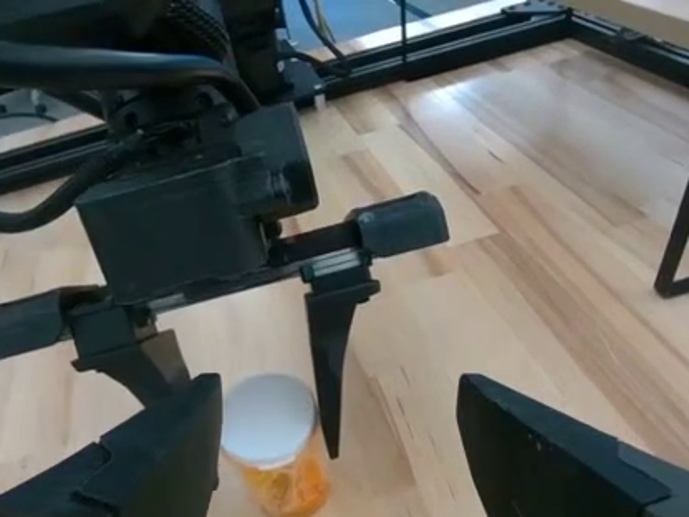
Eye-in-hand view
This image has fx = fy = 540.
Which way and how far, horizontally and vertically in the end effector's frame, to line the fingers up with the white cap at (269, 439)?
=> left by 0.023 m and down by 0.075 m
